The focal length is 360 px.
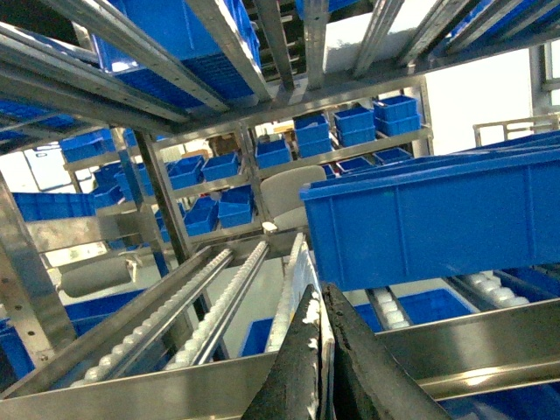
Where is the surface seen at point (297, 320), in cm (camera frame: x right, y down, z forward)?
(0.2, 2.3, 7.9)

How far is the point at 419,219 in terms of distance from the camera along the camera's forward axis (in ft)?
1.792

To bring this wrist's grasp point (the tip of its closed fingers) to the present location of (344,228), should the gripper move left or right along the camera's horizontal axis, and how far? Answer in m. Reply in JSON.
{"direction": "right", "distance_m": 0.077}

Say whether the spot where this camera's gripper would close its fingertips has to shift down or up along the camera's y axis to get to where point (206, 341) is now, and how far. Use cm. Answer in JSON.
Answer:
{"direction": "down", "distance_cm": 19.1}

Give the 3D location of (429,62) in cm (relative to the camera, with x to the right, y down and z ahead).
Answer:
(42.5, -47.0, 107.5)

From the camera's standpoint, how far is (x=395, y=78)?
1076 millimetres

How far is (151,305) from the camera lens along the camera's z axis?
2.808 feet

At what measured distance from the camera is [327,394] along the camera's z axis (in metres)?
0.067

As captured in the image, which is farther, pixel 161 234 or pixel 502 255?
pixel 161 234

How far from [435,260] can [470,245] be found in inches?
2.26

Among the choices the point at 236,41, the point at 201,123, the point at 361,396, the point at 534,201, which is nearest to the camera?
the point at 361,396

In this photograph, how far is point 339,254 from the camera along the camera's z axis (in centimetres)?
56.5

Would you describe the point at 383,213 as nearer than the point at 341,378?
No

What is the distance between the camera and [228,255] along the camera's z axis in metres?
1.244

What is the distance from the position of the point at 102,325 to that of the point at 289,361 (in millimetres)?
746

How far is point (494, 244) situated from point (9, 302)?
2.563ft

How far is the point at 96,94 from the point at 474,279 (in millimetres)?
845

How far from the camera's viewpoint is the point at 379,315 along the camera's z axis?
529mm

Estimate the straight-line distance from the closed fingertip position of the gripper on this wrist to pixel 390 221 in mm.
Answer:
474

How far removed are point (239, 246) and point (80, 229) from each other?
1.843 ft

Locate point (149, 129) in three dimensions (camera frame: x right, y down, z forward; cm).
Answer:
(-41.0, -25.4, 103.0)

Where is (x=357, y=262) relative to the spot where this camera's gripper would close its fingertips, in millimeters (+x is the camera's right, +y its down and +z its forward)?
(101, 52, 471)

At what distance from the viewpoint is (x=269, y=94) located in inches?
41.59

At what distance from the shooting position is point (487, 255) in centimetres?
55.3

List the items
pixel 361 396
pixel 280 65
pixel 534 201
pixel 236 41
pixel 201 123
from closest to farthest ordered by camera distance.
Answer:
pixel 361 396 → pixel 534 201 → pixel 236 41 → pixel 280 65 → pixel 201 123

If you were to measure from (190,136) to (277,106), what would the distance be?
329mm

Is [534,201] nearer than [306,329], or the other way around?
[306,329]
